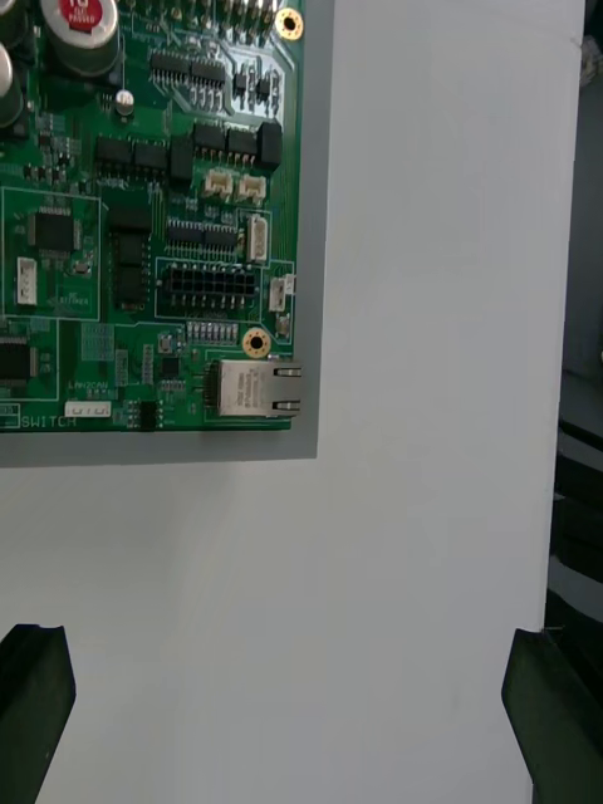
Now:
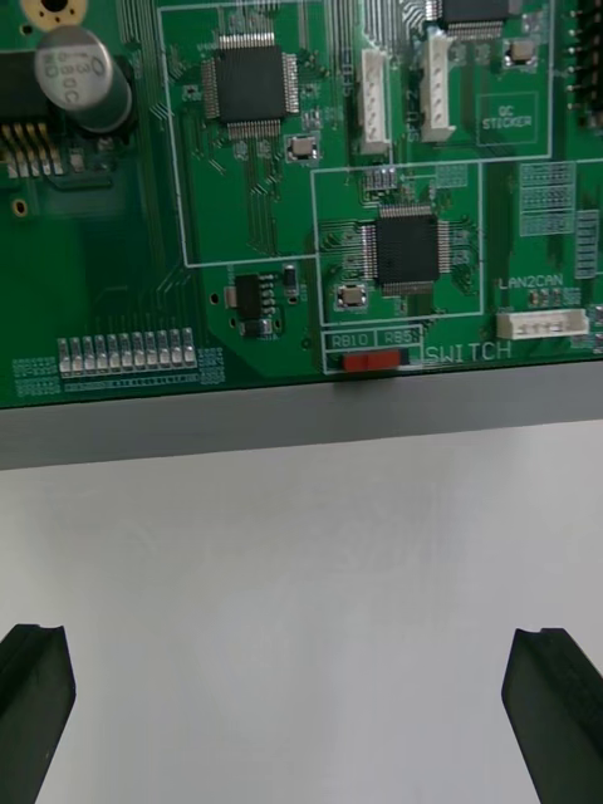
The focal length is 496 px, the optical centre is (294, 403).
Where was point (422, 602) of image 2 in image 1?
[140, 624]
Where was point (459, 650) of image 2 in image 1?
[171, 666]
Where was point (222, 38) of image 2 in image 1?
out of view
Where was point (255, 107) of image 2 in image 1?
out of view
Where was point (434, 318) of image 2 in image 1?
[27, 400]
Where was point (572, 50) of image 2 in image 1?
[110, 270]
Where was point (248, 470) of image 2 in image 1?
out of view
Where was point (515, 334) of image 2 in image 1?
[75, 414]
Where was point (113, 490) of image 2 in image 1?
out of view
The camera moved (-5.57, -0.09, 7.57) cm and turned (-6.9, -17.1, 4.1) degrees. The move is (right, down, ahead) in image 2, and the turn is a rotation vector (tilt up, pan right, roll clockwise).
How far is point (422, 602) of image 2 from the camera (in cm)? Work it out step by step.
In image 1: (140, 624)
Lens distortion: small
Without the rotation = (140, 624) rotated by (6.9, 17.1, -4.1) degrees = (309, 553)
Shift in x = 309 - 422 = -113 px
Pixels from centre = 309 - 294 = 15 px
Depth = (focal length * move right - pixels from centre * move ahead) / shift = (496 * (-5.57) - 15 * 7.57) / (-113) = (-2762.72 - 113.55) / (-113) = -2876.27 / (-113) = 25.5 cm
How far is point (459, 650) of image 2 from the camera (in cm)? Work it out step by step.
In image 1: (171, 666)
Lens distortion: small
Without the rotation = (171, 666) rotated by (6.9, 17.1, -4.1) degrees = (340, 591)
Shift in x = 340 - 459 = -119 px
Pixels from centre = 340 - 294 = 46 px
Depth = (focal length * move right - pixels from centre * move ahead) / shift = (496 * (-5.57) - 46 * 7.57) / (-119) = (-2762.72 - 348.22) / (-119) = -3110.94 / (-119) = 26.1 cm
